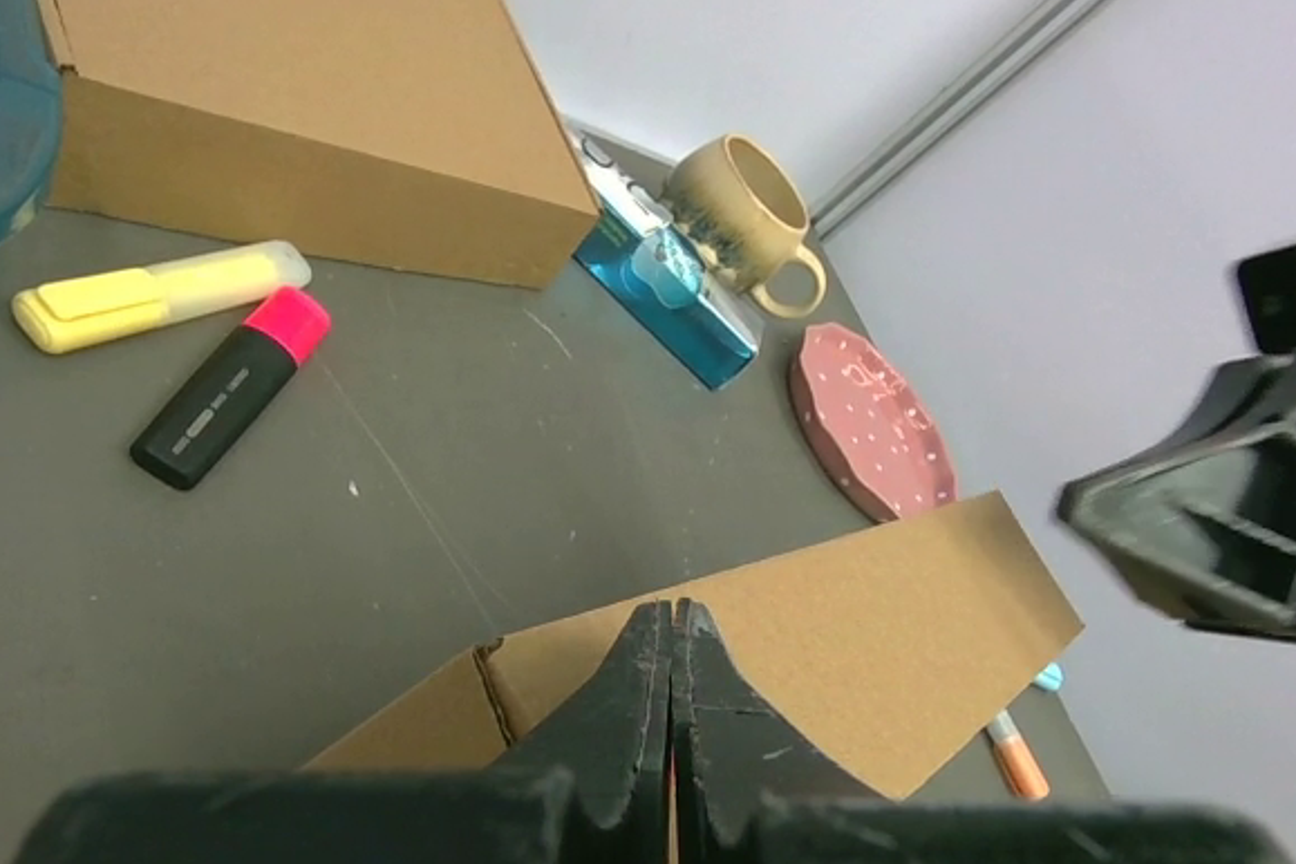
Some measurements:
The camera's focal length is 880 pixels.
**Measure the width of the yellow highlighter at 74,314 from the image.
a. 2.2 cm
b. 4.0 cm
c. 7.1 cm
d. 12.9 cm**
a. 2.2 cm

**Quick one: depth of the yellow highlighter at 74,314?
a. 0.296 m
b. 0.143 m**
a. 0.296 m

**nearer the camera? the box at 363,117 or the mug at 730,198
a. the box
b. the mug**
a. the box

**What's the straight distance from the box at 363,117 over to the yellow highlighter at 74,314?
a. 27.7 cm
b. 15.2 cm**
b. 15.2 cm

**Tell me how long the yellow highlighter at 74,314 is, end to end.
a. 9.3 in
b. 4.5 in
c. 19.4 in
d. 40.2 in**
b. 4.5 in

